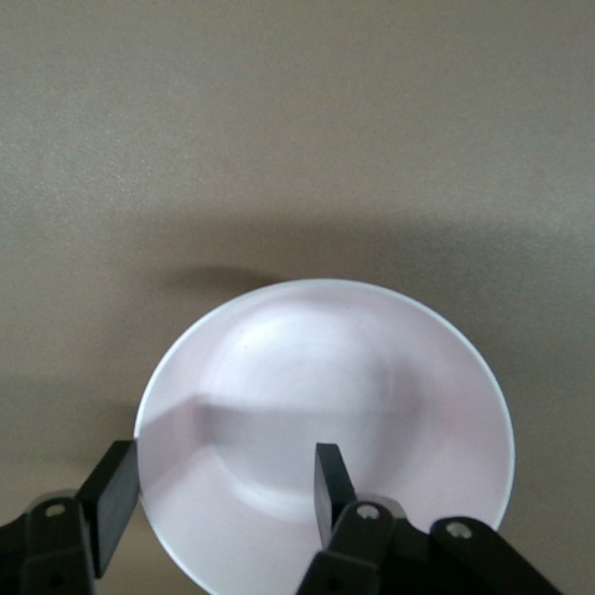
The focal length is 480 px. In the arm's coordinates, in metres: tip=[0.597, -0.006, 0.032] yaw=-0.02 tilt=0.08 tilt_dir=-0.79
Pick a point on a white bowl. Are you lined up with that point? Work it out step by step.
White bowl: pixel (298, 365)
Spot straight below the gripper: (226, 447)
Offset right in the image ~ 0.028 m
Offset up in the image ~ 0.034 m
Image right, in the arm's axes = (cos(yaw), sin(yaw)) = (cos(-0.02), sin(-0.02)) = (1.000, -0.020)
Image up, in the arm's axes = (-sin(yaw), cos(yaw)) = (0.020, 1.000)
Move = offset right * image right + offset up * image up = 0.028 * (1.000, -0.020) + 0.034 * (0.020, 1.000) = (0.029, 0.033) m
Goal = tip + move = (0.597, -0.006) + (0.029, 0.033) = (0.626, 0.027) m
Length of the move = sqrt(0.029**2 + 0.033**2) = 0.044 m
Lined up (within 0.02 m)? 0.044 >= 0.02, so no
